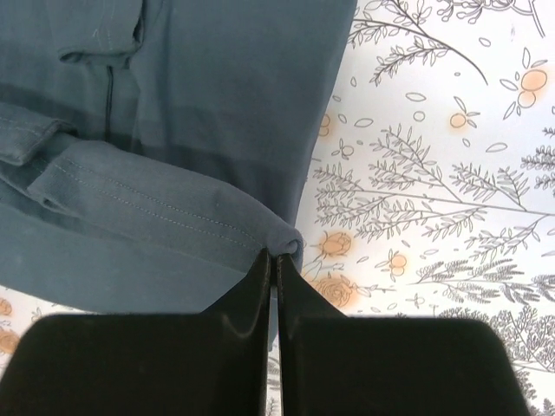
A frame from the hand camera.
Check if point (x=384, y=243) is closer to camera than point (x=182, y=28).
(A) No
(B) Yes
(A)

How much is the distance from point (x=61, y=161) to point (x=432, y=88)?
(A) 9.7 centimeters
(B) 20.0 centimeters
(B)

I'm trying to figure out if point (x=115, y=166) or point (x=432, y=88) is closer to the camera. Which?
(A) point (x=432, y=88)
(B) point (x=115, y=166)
(B)

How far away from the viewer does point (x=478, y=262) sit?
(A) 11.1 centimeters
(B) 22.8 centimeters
(B)

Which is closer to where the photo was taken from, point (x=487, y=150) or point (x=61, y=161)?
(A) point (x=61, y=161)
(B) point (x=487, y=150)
(A)

